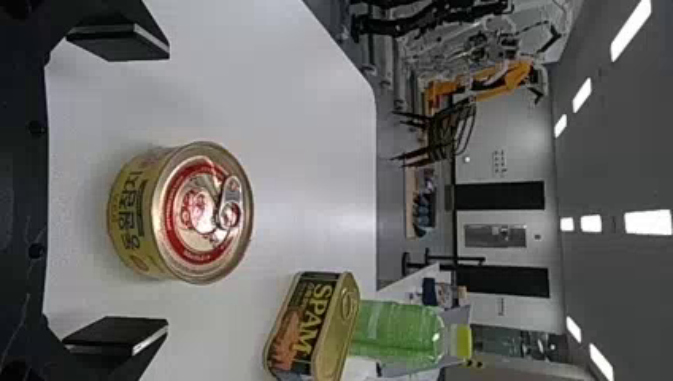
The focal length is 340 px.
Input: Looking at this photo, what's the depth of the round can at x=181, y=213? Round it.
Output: 17 centimeters
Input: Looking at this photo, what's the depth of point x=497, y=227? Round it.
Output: 732 centimeters
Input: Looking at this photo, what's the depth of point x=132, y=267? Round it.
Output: 17 centimeters
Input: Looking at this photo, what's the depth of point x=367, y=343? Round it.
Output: 34 centimeters
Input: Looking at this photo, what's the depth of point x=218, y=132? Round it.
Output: 24 centimeters
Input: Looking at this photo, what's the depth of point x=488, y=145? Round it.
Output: 742 centimeters
